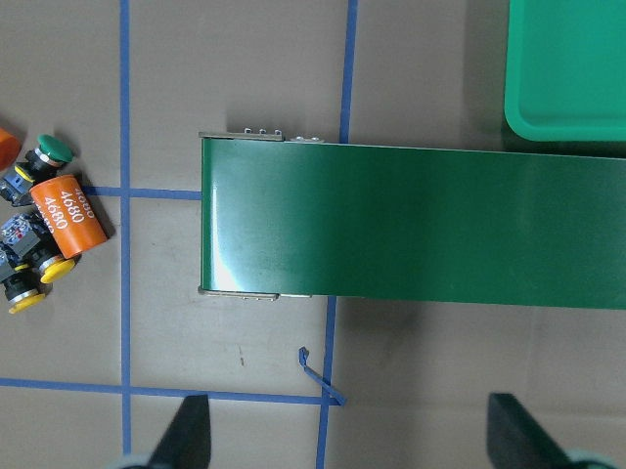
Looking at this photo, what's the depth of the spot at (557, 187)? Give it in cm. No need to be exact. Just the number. 43
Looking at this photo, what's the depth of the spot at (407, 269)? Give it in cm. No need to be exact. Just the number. 44
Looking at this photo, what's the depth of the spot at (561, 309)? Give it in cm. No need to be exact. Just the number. 52
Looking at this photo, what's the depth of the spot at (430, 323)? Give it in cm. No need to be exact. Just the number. 53
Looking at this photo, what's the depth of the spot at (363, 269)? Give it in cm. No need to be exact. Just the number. 44
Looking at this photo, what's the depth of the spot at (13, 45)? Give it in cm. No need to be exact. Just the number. 48
